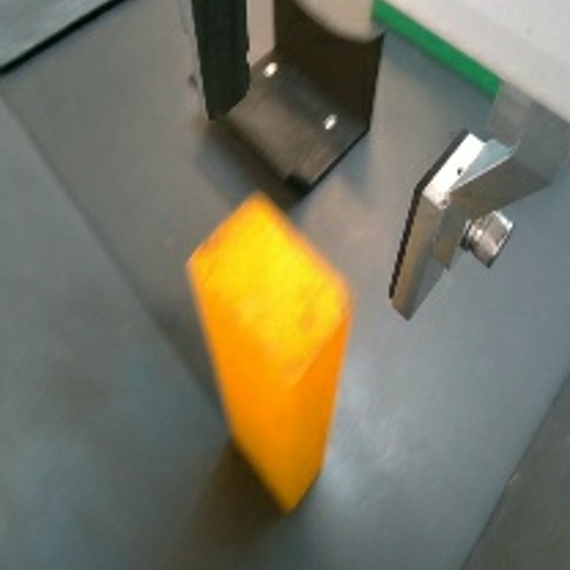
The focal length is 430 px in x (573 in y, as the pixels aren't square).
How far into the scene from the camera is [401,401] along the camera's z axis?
0.282 m

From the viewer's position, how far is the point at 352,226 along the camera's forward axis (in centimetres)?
33.8

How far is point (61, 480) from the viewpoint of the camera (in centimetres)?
18.6

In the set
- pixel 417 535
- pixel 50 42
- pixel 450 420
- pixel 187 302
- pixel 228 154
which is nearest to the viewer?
pixel 417 535

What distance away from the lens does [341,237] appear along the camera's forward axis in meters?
0.334

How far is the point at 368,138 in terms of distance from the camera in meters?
0.376

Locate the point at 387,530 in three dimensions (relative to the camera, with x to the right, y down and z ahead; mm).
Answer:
(60, 107, 251)

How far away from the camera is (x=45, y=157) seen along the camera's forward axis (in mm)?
373

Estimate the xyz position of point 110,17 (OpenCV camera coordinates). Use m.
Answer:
(-0.189, -0.218, 0.454)

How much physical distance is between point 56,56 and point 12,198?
0.190 m

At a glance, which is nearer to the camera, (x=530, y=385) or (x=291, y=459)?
(x=291, y=459)

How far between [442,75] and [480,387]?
24.0 cm

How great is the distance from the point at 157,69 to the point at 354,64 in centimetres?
19.9

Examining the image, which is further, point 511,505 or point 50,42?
point 50,42

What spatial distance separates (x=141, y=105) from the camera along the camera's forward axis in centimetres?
39.8

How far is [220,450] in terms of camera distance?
249 millimetres

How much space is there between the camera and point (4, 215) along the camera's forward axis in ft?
0.926

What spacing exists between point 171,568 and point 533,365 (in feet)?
0.806

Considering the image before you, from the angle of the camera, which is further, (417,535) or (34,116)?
(34,116)

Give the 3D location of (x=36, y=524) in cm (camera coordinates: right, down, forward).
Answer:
(-9.7, 7.1, 17.0)

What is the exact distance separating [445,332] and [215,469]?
0.171 m

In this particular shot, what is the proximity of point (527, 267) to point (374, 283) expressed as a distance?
0.118 metres

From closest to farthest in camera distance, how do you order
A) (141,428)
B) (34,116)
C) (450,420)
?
(141,428) → (450,420) → (34,116)
